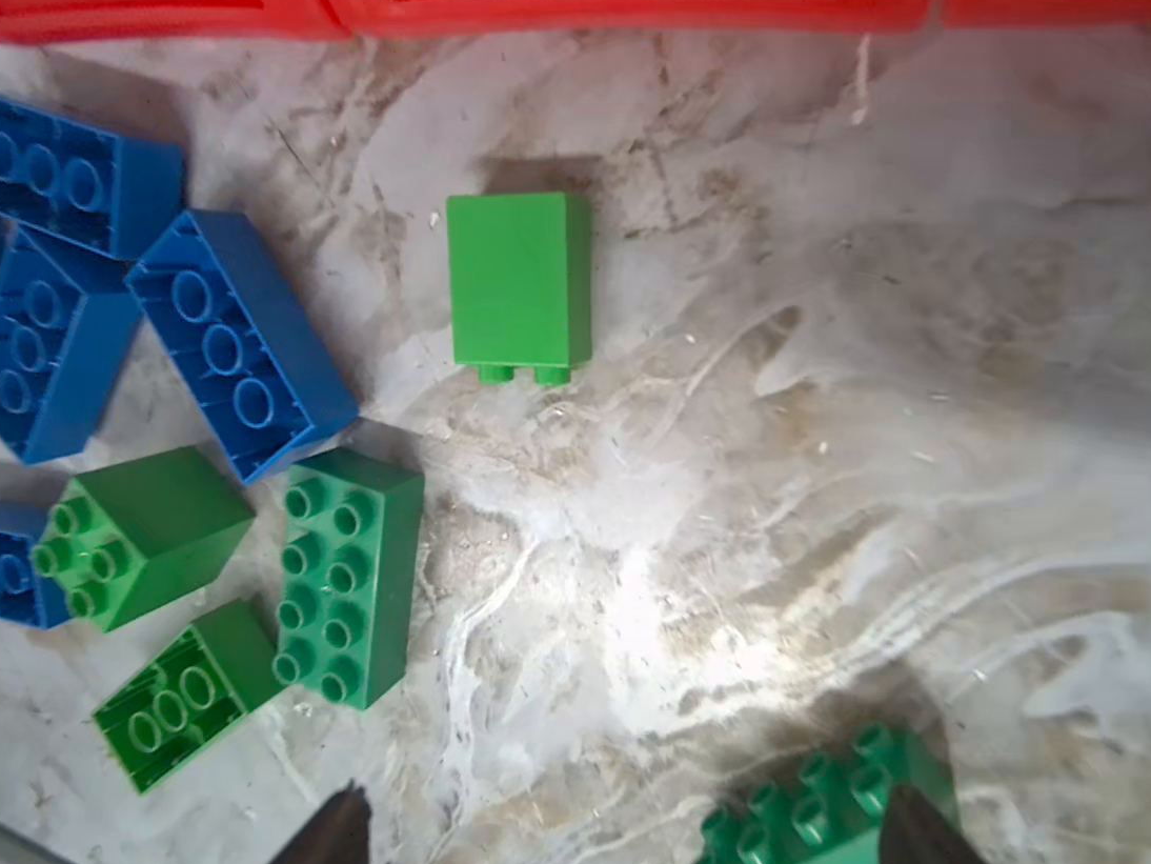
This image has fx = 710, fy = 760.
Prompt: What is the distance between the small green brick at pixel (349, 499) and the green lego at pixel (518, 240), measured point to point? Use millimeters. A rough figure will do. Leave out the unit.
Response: 80

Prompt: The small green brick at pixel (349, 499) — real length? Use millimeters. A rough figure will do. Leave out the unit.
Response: 67

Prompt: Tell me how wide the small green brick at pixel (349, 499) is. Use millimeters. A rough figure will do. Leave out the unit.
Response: 35

